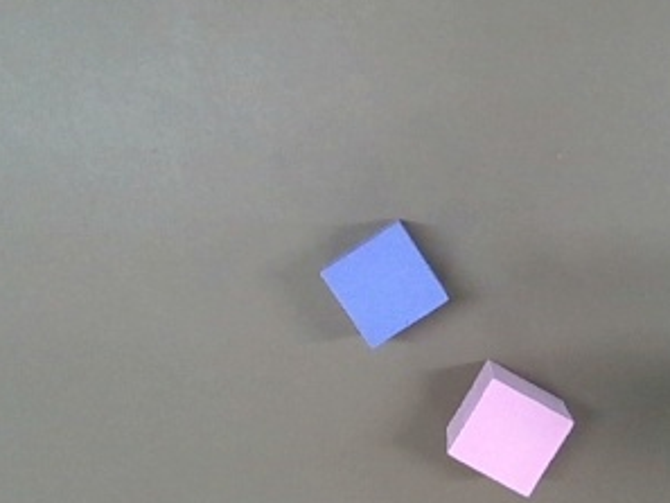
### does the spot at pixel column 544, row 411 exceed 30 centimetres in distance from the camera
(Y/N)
Y

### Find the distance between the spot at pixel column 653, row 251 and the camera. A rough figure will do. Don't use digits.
Sixty-one centimetres

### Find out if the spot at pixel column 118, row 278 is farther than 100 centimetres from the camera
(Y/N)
N

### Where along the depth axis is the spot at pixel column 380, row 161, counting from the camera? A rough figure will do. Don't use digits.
Sixty-two centimetres

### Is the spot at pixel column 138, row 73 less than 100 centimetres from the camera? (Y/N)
Y

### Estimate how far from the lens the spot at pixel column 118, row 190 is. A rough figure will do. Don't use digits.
Sixty-three centimetres

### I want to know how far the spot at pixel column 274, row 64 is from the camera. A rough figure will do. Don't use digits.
Sixty-one centimetres

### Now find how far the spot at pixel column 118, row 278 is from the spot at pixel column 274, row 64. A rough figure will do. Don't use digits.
Nineteen centimetres

